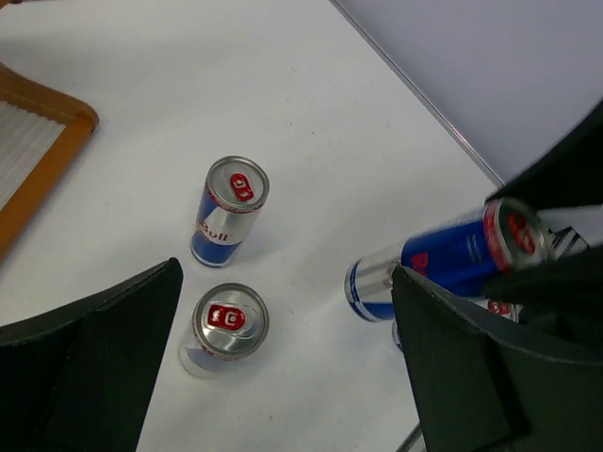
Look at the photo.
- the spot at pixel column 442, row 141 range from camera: 66 centimetres.
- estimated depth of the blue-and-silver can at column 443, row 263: 21 centimetres.
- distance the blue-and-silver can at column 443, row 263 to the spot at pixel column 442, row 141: 51 centimetres.
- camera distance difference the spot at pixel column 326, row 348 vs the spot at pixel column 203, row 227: 7 centimetres.
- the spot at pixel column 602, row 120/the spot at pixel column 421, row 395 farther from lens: The spot at pixel column 602, row 120.
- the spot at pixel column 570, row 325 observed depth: 18 centimetres.
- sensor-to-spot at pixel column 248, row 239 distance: 43 centimetres.
